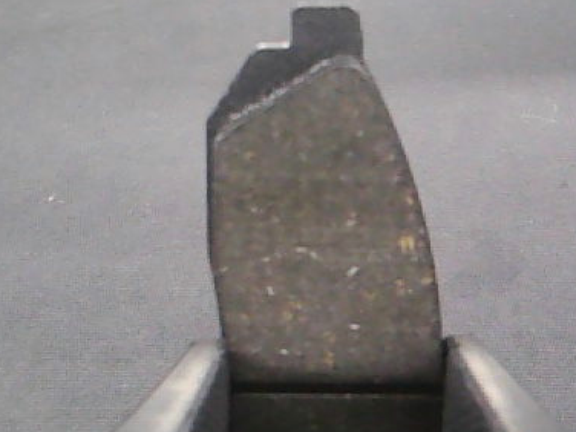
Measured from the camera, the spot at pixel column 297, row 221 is 0.12 m away.
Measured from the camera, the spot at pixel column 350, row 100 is 0.11 m away.
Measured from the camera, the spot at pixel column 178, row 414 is 0.10 m away.
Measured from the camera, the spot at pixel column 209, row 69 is 0.69 m away.
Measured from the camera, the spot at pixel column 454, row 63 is 0.67 m away.
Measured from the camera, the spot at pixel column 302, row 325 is 0.12 m away.
